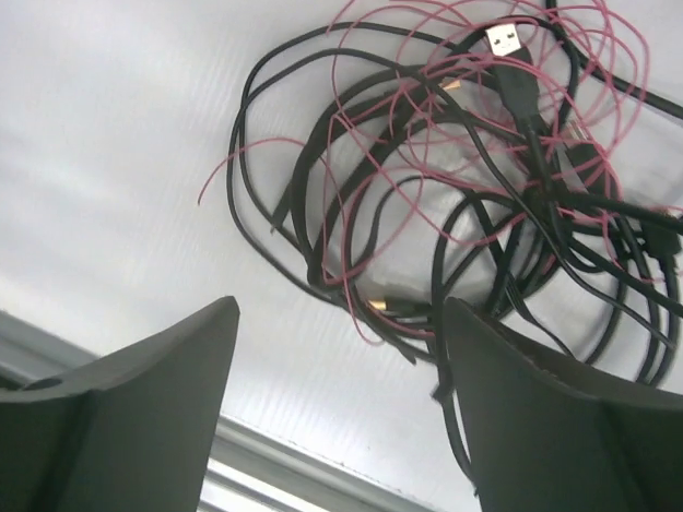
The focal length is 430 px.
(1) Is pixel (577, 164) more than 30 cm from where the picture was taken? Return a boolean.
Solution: false
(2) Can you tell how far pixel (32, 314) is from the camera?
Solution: 28.4 cm
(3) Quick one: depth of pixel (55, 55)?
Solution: 24.1 cm
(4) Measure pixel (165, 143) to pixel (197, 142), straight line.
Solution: 1.9 cm
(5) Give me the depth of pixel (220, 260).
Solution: 26.4 cm
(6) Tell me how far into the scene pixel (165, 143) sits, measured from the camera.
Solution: 24.9 cm
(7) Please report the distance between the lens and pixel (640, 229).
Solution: 23.2 cm
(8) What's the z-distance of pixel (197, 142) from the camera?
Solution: 24.8 cm
